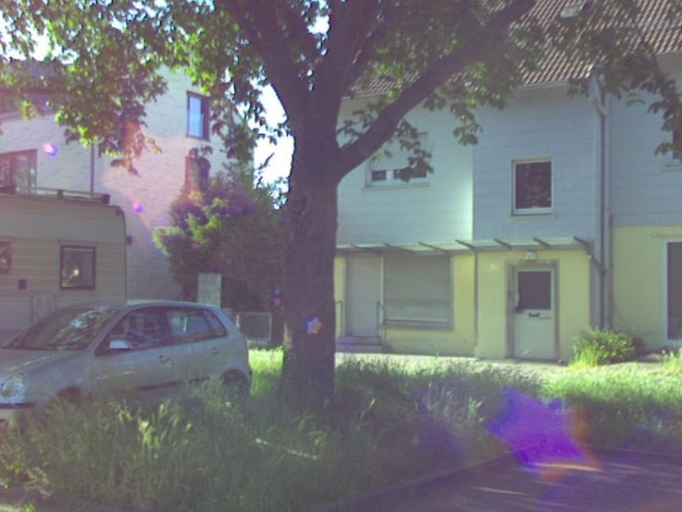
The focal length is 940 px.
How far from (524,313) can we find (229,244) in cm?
883

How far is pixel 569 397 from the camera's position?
1276cm

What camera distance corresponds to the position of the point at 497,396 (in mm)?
10384

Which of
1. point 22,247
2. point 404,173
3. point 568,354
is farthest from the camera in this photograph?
point 568,354

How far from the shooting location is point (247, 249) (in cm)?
2768

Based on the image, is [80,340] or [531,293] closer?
[80,340]

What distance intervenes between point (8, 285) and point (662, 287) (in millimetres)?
14736

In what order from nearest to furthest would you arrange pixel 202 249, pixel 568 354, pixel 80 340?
pixel 80 340
pixel 568 354
pixel 202 249

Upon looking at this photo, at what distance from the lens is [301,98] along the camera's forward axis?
29.8 ft

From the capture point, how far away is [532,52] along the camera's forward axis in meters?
12.0

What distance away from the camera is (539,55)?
39.2ft

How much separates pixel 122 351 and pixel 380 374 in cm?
369

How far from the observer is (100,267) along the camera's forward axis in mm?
12560

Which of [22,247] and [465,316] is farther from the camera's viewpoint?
[465,316]

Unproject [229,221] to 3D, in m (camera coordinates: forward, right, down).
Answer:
(26.76, -3.24, -0.97)

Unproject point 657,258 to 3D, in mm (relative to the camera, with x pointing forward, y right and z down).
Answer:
(21230, 6716, 57)

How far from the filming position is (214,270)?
2866 centimetres

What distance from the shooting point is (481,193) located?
22.6 metres

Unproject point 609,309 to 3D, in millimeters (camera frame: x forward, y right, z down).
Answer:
(21567, 5830, 1139)

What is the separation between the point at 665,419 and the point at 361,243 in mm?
14983

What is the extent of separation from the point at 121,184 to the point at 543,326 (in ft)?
49.7

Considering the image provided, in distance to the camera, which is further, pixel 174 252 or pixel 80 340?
pixel 174 252

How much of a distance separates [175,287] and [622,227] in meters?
13.1
